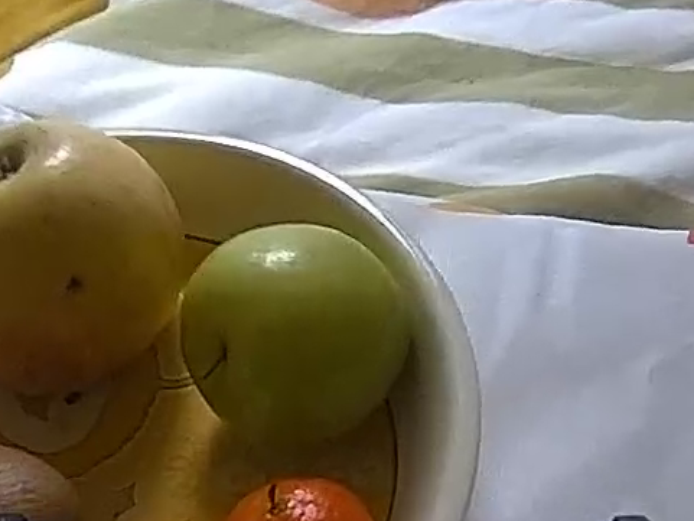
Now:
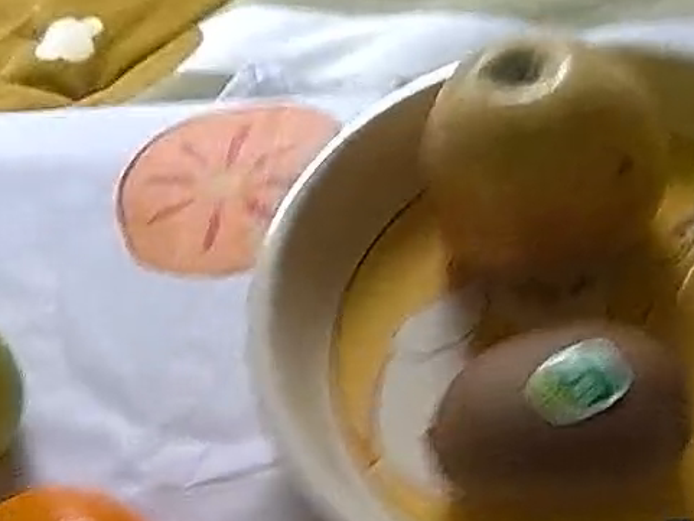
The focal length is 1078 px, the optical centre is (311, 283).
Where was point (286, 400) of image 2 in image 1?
out of view
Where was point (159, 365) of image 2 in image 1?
out of view
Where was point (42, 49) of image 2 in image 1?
out of view
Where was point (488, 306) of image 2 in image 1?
out of view
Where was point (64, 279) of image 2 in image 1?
out of view
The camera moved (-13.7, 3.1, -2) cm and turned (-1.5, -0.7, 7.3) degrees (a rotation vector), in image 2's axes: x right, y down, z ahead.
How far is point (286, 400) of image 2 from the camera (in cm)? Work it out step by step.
Match in image 1: out of view, so can't triangulate
Depth by eye ≈ 27.2 cm
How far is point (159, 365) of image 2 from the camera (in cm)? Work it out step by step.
Match in image 1: out of view, so can't triangulate
Depth by eye ≈ 32.7 cm
